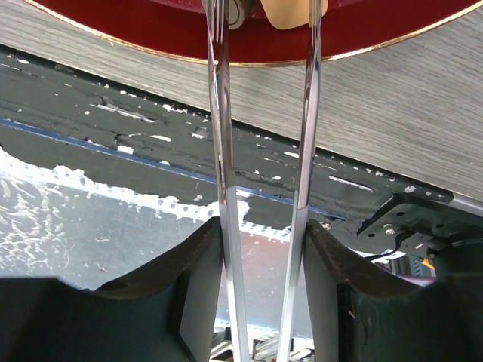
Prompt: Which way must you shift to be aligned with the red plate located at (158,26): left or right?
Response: Left

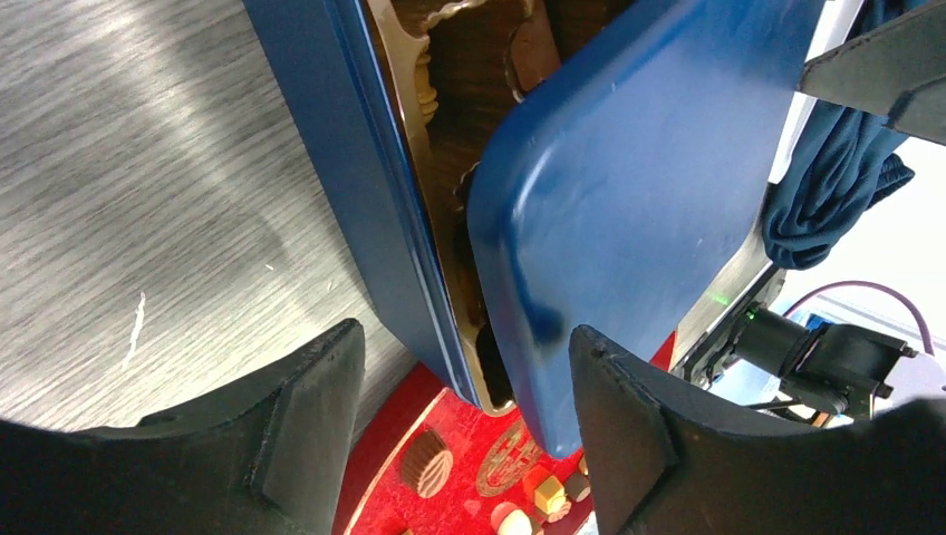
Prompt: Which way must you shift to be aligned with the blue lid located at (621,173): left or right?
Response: Right

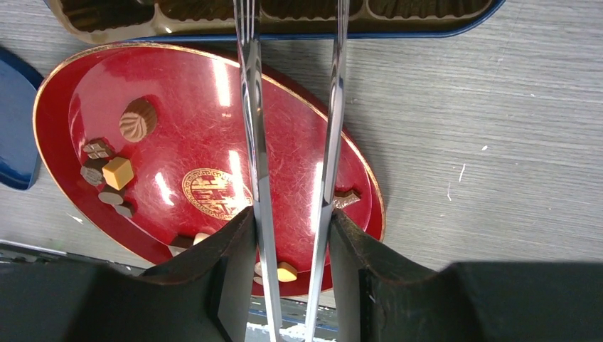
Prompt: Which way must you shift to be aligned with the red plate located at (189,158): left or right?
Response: Left

